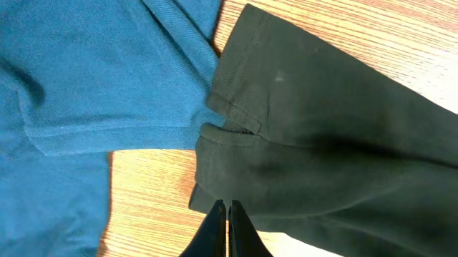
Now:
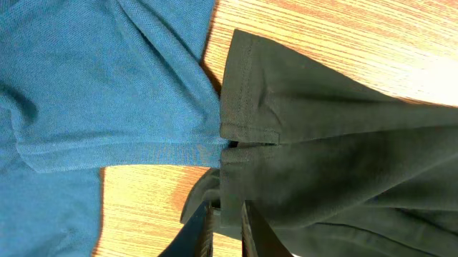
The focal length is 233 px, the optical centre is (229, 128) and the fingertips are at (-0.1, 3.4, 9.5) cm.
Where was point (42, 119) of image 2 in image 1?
[49, 101]
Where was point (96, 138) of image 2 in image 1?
[103, 122]
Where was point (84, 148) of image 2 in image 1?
[91, 132]
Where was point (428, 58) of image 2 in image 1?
[452, 38]
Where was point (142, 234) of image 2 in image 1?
[150, 219]
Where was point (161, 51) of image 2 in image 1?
[170, 30]
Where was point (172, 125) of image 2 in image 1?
[181, 108]
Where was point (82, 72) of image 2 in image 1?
[89, 53]
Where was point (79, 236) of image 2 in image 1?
[89, 220]
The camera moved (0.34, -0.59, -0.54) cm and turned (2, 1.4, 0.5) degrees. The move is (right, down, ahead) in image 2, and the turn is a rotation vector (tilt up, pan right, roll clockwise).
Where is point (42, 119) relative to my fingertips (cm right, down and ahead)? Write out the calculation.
Same point in image 1: (49, 101)
Lens distortion: small
Corrected for the turn = (49, 101) rotated by (-2, -1.4, -0.5) degrees = (40, 110)
Shift in y = 110 − 119 = -9 px, too small to triangulate
Depth by eye ≈ 17.6 cm
Right of the camera ≈ -14.3 cm
Down from the camera ≈ -0.7 cm
Offset = (right, down, depth) − fingertips = (-14.3, -0.7, 17.6) − (-0.1, 3.4, 9.5) = (-14.2, -4.1, 8.1) cm
Would closing now pinch that exact spot? no
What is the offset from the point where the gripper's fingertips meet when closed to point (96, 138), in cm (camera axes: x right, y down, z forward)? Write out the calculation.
Same point in image 1: (103, 122)
Lens distortion: small
Corrected for the turn = (103, 122) rotated by (-2, -1.4, -0.5) degrees = (96, 131)
Shift in y = 131 − 138 = -7 px, too small to triangulate
Depth by eye ≈ 18.2 cm
Right of the camera = (x − centre x) × depth / focal length = (96 − 229) × 18.2 / 233 = -10.4 cm
Down from the camera = (y − centre y) × depth / focal length = (138 − 128) × 18.2 / 233 = 0.8 cm
Offset = (right, down, depth) − fingertips = (-10.4, 0.8, 18.2) − (-0.1, 3.4, 9.5) = (-10.3, -2.6, 8.7) cm
Would closing now pinch that exact spot? no
